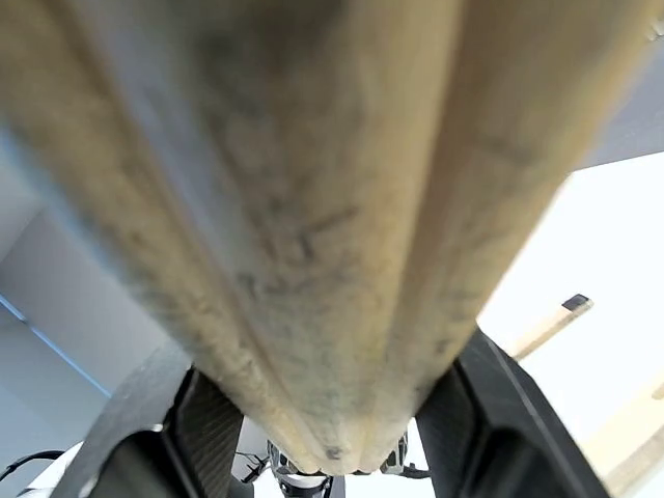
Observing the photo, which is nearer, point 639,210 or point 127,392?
point 127,392

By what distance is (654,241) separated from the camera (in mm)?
352

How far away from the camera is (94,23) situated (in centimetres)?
3.2

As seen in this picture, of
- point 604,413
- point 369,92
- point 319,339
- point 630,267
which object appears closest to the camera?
point 369,92

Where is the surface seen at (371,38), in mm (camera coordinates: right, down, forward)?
(4, -23, 31)

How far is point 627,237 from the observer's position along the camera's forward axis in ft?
1.277

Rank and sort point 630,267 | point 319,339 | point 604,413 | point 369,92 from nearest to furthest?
point 369,92
point 319,339
point 604,413
point 630,267

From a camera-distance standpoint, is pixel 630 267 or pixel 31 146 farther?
pixel 630 267

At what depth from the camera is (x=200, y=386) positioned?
0.203 feet

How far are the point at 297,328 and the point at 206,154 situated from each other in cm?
3.0

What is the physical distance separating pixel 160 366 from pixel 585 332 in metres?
0.423

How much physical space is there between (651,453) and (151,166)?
1.149 feet

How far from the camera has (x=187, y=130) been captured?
0.119ft

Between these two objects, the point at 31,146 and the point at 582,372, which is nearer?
the point at 31,146

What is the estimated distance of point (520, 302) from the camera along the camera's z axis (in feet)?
1.506

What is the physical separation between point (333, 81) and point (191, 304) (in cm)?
3.8

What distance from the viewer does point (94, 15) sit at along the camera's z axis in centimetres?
3.2

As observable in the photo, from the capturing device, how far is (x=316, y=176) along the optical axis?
0.123 ft

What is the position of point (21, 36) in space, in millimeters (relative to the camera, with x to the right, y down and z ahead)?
(-33, -25, 32)

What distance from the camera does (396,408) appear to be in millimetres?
71

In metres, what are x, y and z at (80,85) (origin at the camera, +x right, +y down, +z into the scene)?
(-0.028, -0.020, 0.035)

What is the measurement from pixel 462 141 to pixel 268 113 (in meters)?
0.023
